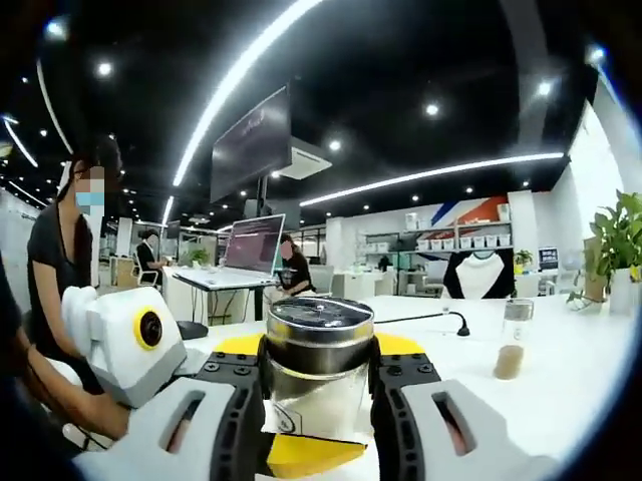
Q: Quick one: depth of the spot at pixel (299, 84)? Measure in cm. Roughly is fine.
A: 204
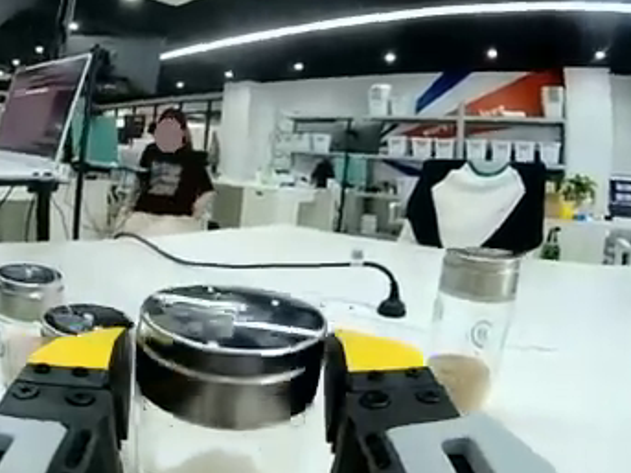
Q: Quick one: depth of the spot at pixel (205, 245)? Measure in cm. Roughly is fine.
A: 77
